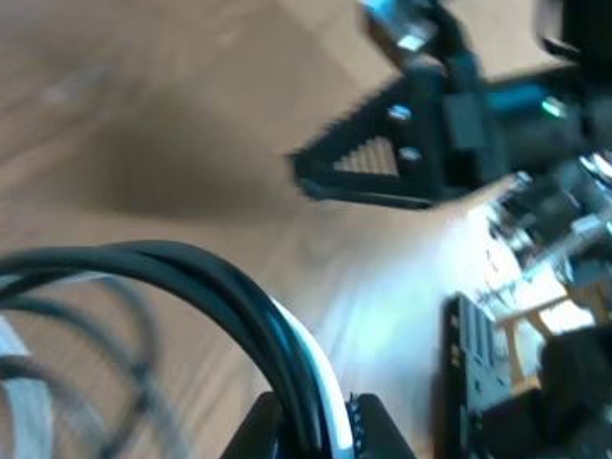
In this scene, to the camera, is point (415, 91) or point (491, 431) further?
point (491, 431)

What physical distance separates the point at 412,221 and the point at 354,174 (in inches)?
18.71

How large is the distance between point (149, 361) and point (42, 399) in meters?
0.067

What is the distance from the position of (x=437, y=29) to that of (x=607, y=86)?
3.66 inches

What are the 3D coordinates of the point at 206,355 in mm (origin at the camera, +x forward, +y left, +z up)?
(366, 66, -84)

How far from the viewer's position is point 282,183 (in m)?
0.568

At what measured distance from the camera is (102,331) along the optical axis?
324 millimetres

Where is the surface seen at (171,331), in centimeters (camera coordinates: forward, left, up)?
(35.8, 8.7, -6.6)

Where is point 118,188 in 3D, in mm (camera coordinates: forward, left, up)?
(407, 137, 30)

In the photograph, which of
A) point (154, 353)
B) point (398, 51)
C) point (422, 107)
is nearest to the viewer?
point (422, 107)

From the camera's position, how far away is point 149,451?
299mm

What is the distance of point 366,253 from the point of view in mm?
597

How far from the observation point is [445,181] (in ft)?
0.862

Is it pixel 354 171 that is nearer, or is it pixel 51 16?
pixel 354 171

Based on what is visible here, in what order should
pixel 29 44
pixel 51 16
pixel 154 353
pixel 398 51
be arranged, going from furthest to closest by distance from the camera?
pixel 51 16
pixel 29 44
pixel 154 353
pixel 398 51

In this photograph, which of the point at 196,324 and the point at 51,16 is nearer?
the point at 196,324

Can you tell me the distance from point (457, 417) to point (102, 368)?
313 millimetres

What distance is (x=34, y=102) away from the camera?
0.402m

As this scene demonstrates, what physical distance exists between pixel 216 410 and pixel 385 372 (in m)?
0.191

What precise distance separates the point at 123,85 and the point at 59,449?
32.1 centimetres

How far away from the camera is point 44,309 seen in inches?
12.11

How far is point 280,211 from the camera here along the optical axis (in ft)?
1.743

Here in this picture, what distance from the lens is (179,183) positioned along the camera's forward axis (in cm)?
45.5
